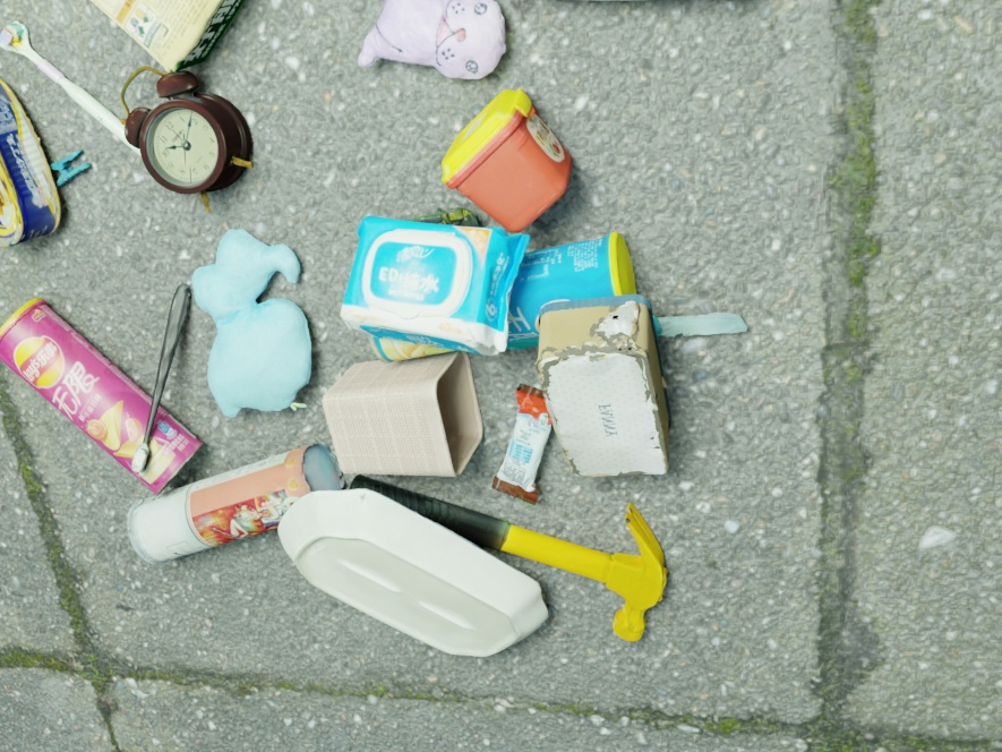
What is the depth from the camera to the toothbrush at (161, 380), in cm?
95.8
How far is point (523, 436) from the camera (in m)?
0.896
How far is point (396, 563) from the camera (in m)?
0.944
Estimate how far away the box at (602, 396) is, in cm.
81.7
